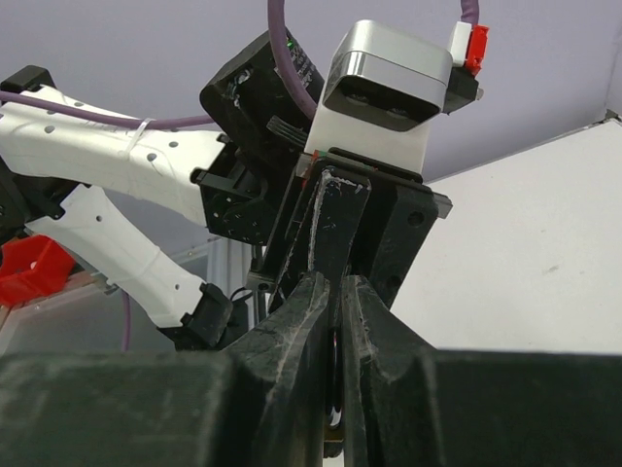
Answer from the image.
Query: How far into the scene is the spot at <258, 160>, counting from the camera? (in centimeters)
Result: 27.4
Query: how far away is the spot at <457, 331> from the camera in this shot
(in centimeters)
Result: 55.2
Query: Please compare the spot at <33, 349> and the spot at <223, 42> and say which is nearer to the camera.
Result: spot at <223, 42>
